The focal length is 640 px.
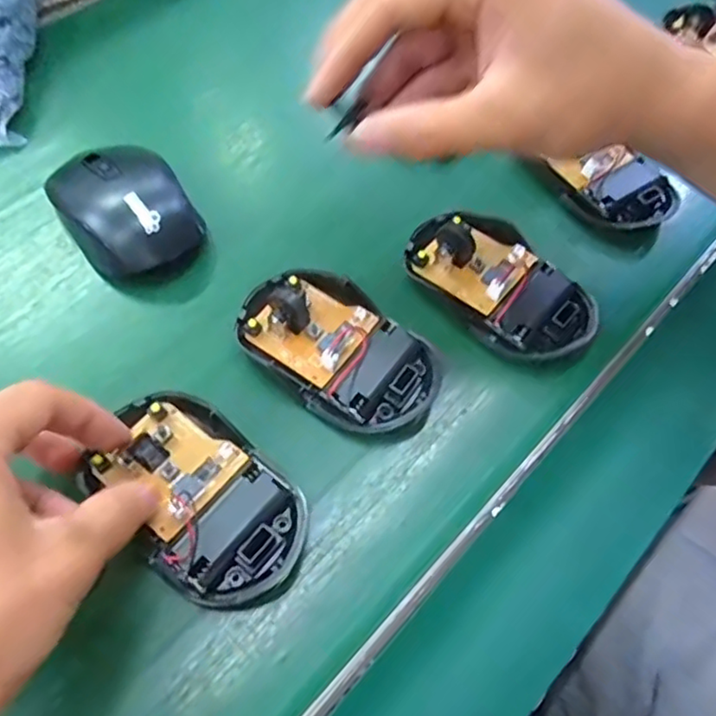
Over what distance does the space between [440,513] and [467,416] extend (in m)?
0.045

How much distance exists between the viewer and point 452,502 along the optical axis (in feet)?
0.886

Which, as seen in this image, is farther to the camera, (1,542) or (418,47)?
(418,47)

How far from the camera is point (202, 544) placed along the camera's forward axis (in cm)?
23.7

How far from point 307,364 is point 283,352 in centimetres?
1.3

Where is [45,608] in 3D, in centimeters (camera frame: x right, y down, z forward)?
(-8.4, 6.7, 17.1)

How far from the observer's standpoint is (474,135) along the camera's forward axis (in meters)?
0.235

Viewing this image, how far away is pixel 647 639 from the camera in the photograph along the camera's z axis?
0.427 meters

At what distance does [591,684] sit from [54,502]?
373 millimetres

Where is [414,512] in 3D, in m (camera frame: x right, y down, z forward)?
(0.023, 0.063, 0.262)

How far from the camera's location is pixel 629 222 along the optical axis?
33.4 cm

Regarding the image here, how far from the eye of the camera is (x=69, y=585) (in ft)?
0.590

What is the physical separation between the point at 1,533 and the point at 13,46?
0.313m

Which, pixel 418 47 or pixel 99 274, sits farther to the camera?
pixel 99 274

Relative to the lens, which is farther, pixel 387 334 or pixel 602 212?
pixel 602 212

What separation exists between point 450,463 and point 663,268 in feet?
0.563

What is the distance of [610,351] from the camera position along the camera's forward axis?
36.2 centimetres

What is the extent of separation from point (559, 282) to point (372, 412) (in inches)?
4.52

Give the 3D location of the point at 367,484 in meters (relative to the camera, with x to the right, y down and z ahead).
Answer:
(0.004, 0.053, 0.266)

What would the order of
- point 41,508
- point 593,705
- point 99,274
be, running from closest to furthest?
point 41,508, point 99,274, point 593,705

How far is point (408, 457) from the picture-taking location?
273 mm

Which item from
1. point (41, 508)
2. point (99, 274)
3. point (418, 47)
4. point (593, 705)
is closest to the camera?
point (41, 508)

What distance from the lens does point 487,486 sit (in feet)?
0.913
